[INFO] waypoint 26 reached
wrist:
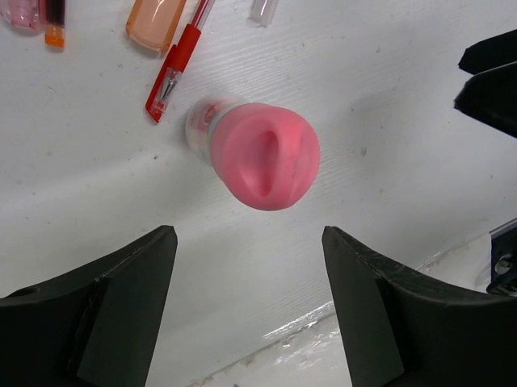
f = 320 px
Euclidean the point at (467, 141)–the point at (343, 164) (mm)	147
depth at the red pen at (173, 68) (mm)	203
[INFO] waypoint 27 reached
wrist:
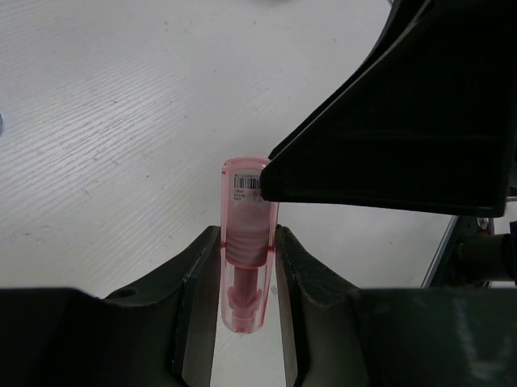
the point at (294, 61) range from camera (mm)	359
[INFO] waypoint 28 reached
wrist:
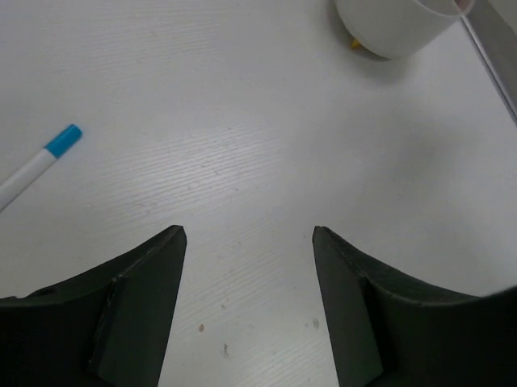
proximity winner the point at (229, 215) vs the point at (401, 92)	point at (229, 215)
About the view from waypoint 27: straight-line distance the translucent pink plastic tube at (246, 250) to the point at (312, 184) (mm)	44
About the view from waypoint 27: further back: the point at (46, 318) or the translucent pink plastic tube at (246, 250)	translucent pink plastic tube at (246, 250)
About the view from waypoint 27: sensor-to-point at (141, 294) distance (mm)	70
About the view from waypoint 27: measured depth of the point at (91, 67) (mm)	241
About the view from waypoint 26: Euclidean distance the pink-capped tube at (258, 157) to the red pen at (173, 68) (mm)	121
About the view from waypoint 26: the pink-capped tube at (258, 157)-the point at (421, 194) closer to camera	pink-capped tube at (258, 157)
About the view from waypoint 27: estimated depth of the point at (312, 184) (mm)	117
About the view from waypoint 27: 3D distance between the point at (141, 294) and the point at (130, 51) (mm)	251
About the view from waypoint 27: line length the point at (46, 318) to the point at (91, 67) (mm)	261
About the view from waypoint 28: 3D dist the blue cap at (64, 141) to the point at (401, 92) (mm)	401
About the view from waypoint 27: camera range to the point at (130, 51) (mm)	260
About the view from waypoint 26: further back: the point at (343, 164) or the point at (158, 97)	point at (343, 164)
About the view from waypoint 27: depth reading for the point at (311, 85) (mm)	366
